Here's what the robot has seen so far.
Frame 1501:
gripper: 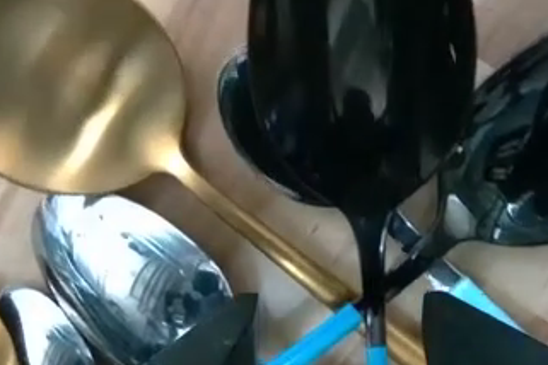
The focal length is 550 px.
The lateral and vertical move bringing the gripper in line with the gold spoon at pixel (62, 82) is 62 millimeters left and 43 millimeters up.
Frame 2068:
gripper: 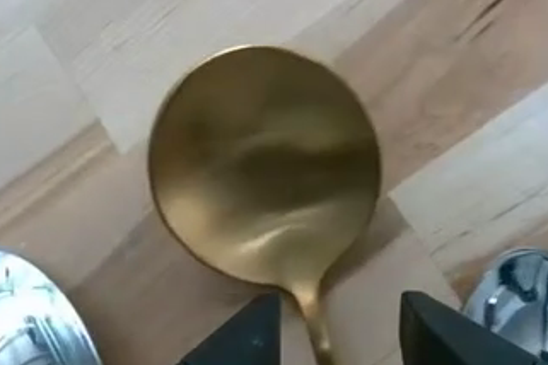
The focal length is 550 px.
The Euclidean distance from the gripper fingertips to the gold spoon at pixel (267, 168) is 37 millimeters.
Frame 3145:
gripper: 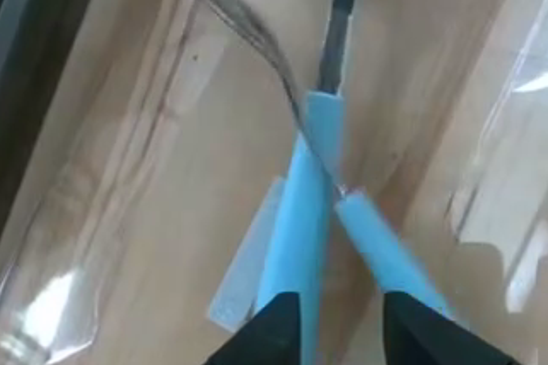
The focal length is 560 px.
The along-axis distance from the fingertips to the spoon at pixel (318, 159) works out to 10 millimeters.
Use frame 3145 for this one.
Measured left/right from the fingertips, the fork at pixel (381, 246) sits 6 millimeters right.
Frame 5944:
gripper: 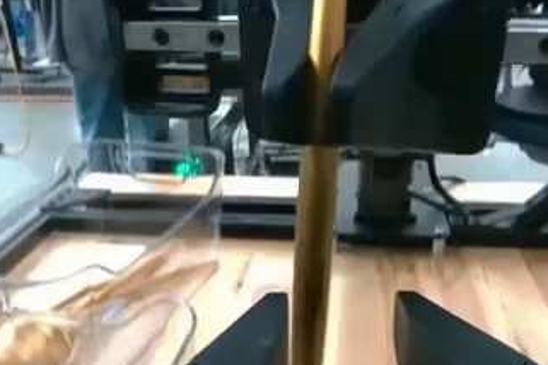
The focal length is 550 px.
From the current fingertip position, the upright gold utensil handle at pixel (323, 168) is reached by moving 5 millimeters left, 29 millimeters up and 7 millimeters forward.
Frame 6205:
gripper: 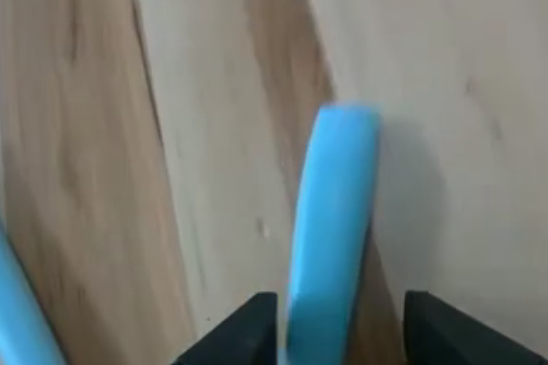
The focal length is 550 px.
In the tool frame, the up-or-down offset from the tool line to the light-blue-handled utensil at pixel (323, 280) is 5 millimeters up.
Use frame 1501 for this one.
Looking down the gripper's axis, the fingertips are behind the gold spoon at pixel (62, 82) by 29 millimeters.
